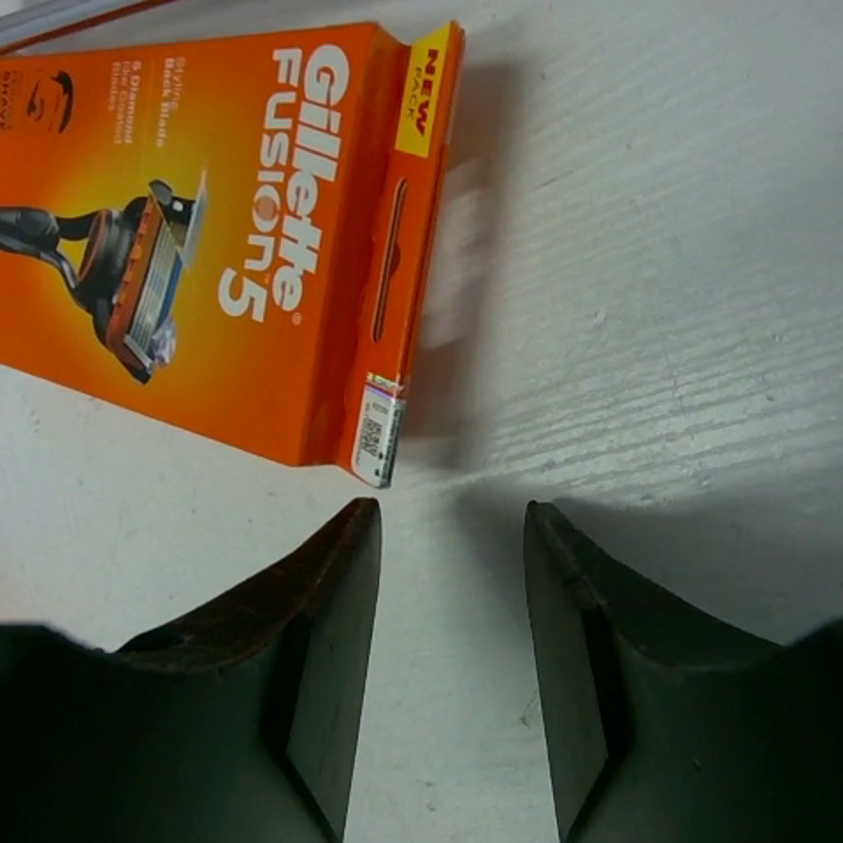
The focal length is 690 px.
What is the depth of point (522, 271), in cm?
15.5
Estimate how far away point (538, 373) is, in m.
0.153
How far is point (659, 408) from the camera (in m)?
0.140
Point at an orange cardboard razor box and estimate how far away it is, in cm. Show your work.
Pixel: (201, 218)
Opposite edges: (163, 419), (223, 39)
Size in the image = sqrt((223 - 163)^2 + (419 - 39)^2) = 385 px
Physical size ≈ 9.7 cm
Distance from the camera = focal length * physical size / size in the image = 690 * 9.7 / 385 = 17.4 cm
